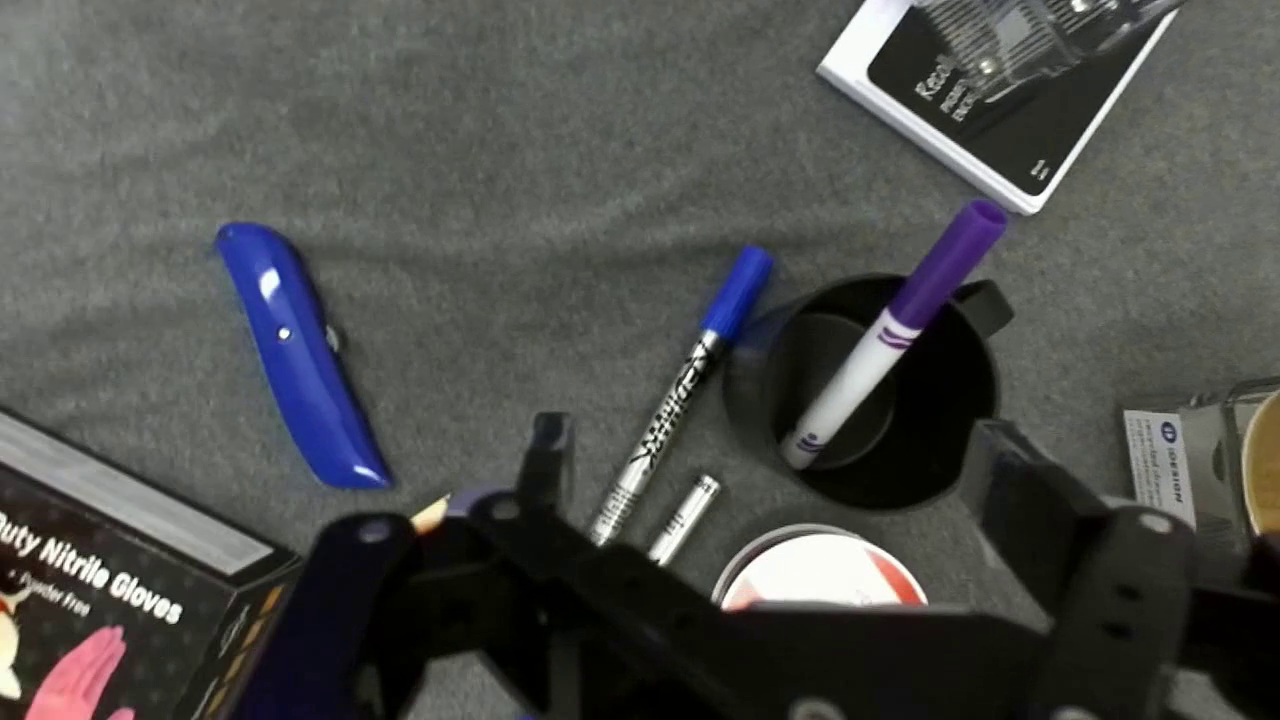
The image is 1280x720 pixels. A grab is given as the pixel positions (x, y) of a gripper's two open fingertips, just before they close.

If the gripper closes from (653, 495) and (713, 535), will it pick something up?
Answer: Yes

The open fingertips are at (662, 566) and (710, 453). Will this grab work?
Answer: No

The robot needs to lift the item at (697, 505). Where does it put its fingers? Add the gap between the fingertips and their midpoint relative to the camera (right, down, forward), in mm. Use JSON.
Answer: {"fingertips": [[660, 489], [715, 530]], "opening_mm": 32, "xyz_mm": [23, 69, 347]}

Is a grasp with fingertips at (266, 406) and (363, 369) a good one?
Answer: Yes

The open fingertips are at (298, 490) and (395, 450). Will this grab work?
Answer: No

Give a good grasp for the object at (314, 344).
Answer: [[250, 380], [365, 337]]

